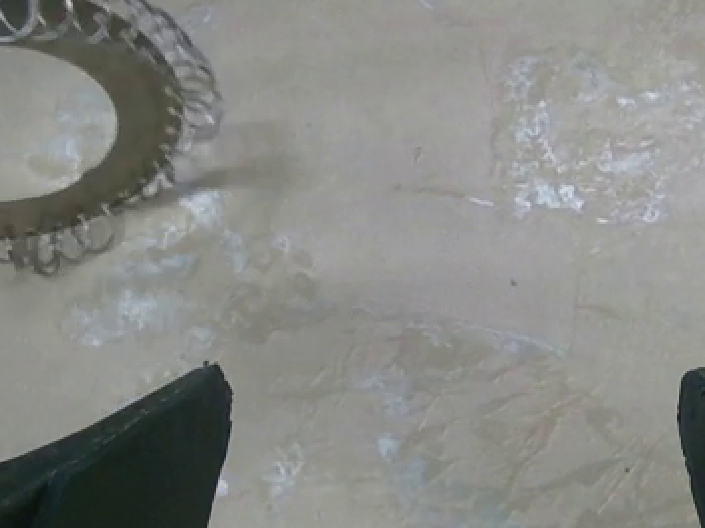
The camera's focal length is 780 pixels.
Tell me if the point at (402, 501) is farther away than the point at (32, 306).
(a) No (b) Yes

a

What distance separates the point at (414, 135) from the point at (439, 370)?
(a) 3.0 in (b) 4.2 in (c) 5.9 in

b

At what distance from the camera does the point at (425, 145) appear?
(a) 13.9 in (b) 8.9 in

a

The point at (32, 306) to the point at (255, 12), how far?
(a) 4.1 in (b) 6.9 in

b

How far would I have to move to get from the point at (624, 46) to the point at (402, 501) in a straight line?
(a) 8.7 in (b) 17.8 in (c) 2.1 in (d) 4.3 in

a

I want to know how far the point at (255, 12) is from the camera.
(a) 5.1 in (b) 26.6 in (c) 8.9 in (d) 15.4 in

d

